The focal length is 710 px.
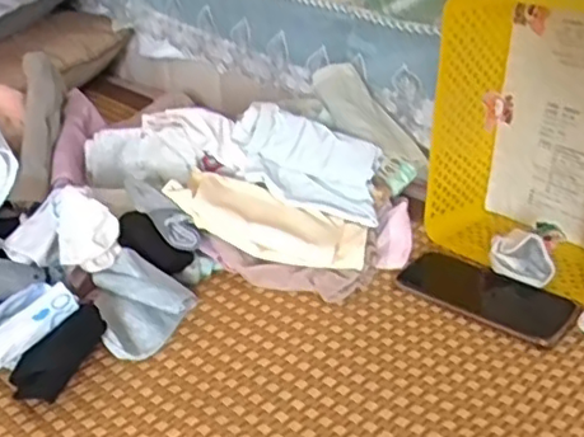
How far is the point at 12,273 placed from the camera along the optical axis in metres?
0.68

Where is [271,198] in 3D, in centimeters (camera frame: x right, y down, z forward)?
(-2.2, -2.1, 77.4)

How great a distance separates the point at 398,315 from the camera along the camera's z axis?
69.5 centimetres

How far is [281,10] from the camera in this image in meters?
1.02

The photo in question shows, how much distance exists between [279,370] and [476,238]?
31.7cm

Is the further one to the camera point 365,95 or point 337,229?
point 365,95

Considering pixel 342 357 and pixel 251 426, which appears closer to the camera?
pixel 251 426

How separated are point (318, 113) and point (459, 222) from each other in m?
0.23

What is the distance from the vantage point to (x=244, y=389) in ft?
1.99

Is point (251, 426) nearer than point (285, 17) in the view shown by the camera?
Yes

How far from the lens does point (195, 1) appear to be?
3.737ft

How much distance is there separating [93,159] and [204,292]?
22.3 cm

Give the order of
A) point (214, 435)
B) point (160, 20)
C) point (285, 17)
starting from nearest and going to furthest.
point (214, 435)
point (285, 17)
point (160, 20)

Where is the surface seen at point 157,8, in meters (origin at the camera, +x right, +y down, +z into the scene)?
(-0.229, -0.358, 1.202)

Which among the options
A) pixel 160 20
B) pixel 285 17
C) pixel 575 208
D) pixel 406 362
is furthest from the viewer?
pixel 160 20

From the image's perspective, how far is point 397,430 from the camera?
0.56 m

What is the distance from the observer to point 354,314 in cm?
69.4

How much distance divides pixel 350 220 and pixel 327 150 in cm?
8.9

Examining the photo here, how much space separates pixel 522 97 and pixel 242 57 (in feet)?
1.54

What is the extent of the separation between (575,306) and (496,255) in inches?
3.53

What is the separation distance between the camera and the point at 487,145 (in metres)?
0.84

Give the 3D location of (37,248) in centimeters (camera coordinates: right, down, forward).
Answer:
(-24.6, 2.9, 68.1)

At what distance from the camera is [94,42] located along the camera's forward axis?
1.25 metres
